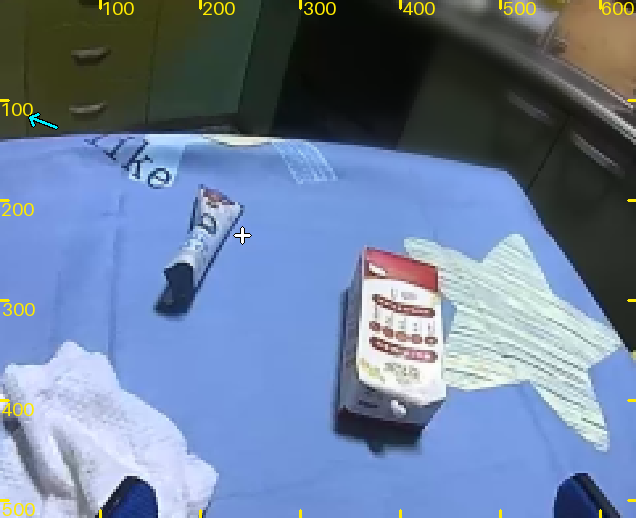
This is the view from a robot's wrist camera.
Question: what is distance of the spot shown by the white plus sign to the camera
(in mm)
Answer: 366 mm.

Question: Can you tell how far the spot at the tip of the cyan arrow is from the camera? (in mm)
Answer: 1471 mm.

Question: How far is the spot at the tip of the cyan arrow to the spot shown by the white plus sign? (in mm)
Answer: 1549 mm.

